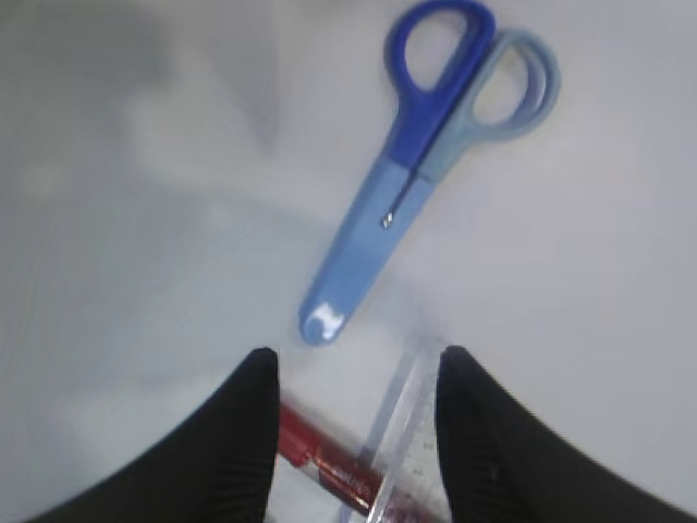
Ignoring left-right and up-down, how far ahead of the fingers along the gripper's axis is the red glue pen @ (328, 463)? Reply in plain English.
Along where the gripper points, the separation between its tips and the red glue pen @ (328, 463) is 0.047 metres.
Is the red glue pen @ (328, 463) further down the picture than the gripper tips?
Yes.
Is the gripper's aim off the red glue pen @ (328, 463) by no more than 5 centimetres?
no
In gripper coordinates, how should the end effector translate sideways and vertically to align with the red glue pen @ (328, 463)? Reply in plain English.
In the gripper's own frame, pointing the fingers straight at the red glue pen @ (328, 463) calls for a shift of 0.010 metres left and 0.066 metres down.
